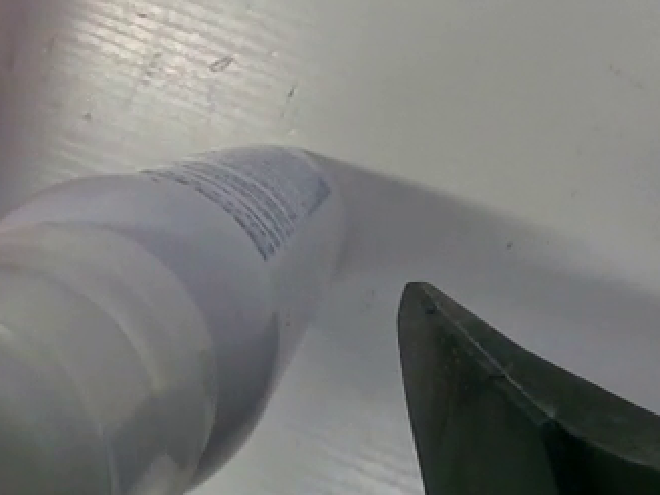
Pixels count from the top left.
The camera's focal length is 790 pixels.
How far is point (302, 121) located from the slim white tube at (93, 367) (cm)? 14.7
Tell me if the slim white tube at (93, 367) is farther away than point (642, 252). no
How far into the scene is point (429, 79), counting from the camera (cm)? 20.4
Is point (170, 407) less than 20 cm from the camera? yes
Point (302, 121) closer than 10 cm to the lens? no
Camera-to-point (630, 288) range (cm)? 20.8
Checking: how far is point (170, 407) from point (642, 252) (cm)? 15.8
